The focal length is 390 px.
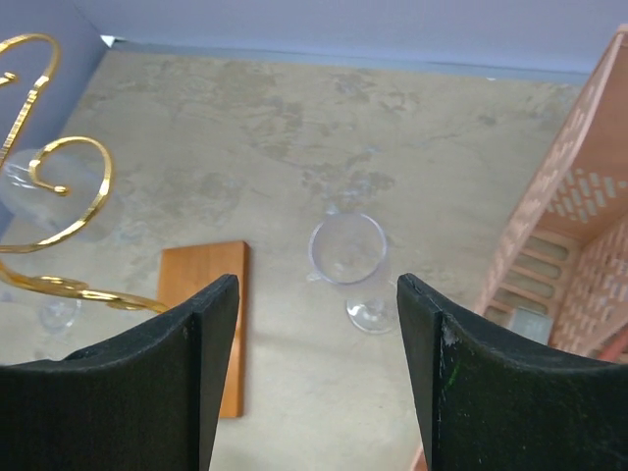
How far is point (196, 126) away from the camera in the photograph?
0.616m

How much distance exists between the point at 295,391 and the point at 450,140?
37.2 centimetres

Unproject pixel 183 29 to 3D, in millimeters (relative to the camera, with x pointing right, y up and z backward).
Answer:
(-242, 374, -677)

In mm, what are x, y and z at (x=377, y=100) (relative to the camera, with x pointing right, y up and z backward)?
(82, 203, -556)

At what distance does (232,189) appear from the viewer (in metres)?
0.558

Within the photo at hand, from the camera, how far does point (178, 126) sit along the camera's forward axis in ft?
2.050

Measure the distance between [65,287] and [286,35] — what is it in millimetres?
507

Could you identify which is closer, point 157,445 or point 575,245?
point 157,445

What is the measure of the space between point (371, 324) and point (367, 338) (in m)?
0.016

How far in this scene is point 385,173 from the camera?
51.4 centimetres

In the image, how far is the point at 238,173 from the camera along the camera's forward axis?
56.6 cm

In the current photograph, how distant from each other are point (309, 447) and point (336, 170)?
1.130 feet

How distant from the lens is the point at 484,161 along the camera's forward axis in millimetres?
488

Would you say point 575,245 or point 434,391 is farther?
point 575,245

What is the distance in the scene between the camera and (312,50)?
620mm

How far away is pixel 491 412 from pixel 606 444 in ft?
0.079

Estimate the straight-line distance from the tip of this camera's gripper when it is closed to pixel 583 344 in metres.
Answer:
0.278

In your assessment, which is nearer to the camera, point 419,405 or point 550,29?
point 419,405

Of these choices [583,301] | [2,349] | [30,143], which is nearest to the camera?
[583,301]

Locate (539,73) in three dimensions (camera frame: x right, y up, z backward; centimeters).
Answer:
(29.6, 22.7, -51.5)

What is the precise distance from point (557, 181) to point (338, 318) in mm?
300

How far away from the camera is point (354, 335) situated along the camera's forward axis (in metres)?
0.451

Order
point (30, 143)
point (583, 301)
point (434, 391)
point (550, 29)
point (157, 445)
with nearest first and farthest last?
point (157, 445) < point (434, 391) < point (583, 301) < point (550, 29) < point (30, 143)

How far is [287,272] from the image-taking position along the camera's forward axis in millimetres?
495

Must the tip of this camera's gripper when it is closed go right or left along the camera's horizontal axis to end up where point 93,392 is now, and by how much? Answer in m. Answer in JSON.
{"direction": "left", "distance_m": 0.032}

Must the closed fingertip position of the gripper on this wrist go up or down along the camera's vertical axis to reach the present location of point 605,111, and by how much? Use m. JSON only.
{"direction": "up", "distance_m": 0.102}

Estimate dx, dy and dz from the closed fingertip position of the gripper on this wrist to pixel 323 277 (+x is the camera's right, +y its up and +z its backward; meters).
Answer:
(0.005, -0.029, -0.327)
